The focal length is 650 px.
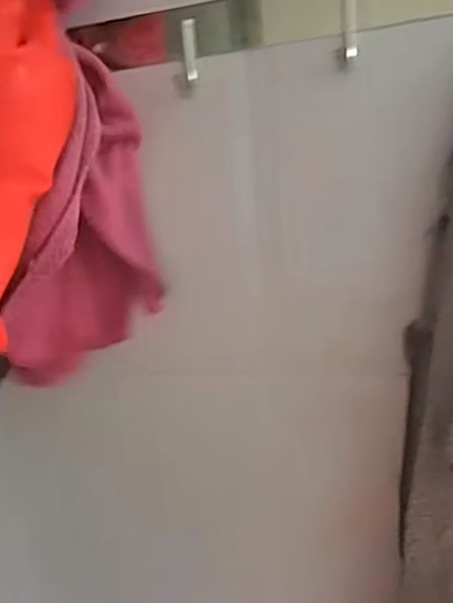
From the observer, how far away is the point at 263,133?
1.177ft

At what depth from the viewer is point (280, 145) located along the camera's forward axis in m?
0.360

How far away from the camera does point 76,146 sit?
0.306 metres

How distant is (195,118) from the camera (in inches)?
14.19

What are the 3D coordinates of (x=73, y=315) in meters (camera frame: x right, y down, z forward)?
(-0.087, 0.009, 0.358)

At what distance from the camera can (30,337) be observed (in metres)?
0.340

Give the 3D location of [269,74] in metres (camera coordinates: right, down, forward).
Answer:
(0.019, -0.112, 0.347)

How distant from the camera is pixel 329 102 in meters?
0.348

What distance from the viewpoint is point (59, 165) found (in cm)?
30.0

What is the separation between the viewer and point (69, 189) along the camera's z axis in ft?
0.998

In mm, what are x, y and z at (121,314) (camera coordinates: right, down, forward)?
(-63, 9, 380)

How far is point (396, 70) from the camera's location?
1.106ft
